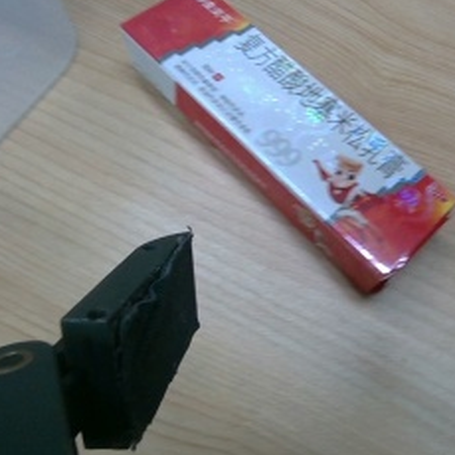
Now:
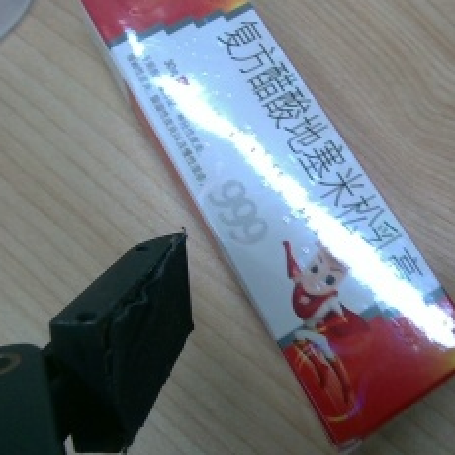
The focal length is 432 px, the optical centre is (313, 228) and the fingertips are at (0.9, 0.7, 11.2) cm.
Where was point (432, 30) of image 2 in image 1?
[368, 35]
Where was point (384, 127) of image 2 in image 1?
[353, 99]
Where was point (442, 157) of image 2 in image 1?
[396, 111]
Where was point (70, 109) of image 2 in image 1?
[121, 121]
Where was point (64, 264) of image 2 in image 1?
[143, 227]
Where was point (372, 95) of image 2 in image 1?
[340, 80]
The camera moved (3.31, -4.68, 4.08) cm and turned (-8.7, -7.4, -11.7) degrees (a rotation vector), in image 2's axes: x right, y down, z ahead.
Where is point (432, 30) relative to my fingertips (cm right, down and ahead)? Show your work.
Match in image 1: (368, 35)
Lens distortion: small
Corrected for the turn = (368, 35) rotated by (8.7, 7.4, 11.7) degrees = (483, -34)
Disparity in y = -34 - 30 = -64 px
Pixels from centre = -34 - 228 = -262 px
Depth = (focal length * move down - pixels from centre * move ahead) / disparity = (432 * (-4.68) - (-262) * 4.08) / (-64) = (-2021.76 - (-1068.96)) / (-64) = -952.8 / (-64) = 14.9 cm
Right of the camera = (x - centre x) * depth / focal length = (432 - 313) * 14.9 / 432 = 4.1 cm
Down from the camera = (y - centre y) * depth / focal length = (30 - 228) * 14.9 / 432 = -6.8 cm
From the fingertips = (right, down, depth) - fingertips = (4.1, -6.8, 14.9) - (0.9, 0.7, 11.2) = (3.2, -7.5, 3.7) cm
Is that point where the fingertips would close? no
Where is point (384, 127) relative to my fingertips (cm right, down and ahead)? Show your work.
Match in image 1: (353, 99)
Lens distortion: small
Corrected for the turn = (353, 99) rotated by (8.7, 7.4, 11.7) degrees = (449, 38)
Disparity in y = 38 - 127 = -89 px
Pixels from centre = 38 - 228 = -190 px
Depth = (focal length * move down - pixels from centre * move ahead) / disparity = (432 * (-4.68) - (-190) * 4.08) / (-89) = (-2021.76 - (-775.2)) / (-89) = -1246.56 / (-89) = 14.0 cm
Right of the camera = (x - centre x) * depth / focal length = (384 - 313) * 14.0 / 432 = 2.3 cm
Down from the camera = (y - centre y) * depth / focal length = (127 - 228) * 14.0 / 432 = -3.3 cm
From the fingertips = (right, down, depth) - fingertips = (2.3, -3.3, 14.0) - (0.9, 0.7, 11.2) = (1.4, -4.0, 2.8) cm
Is that point where the fingertips would close? no
